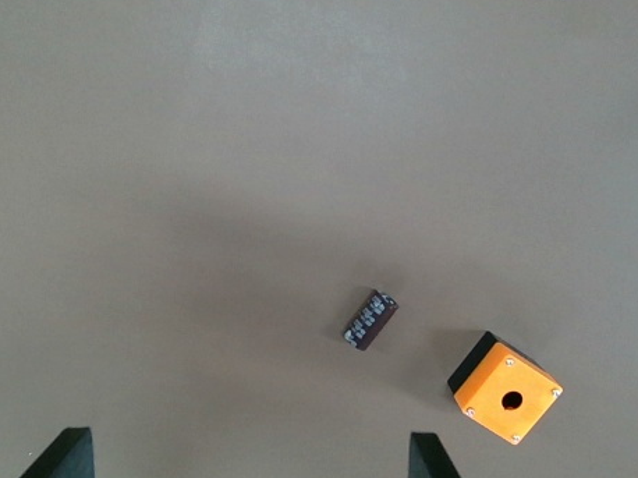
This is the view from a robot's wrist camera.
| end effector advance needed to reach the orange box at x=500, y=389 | 361 millimeters |
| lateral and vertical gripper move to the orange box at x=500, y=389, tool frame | 224 millimeters right; 124 millimeters down |
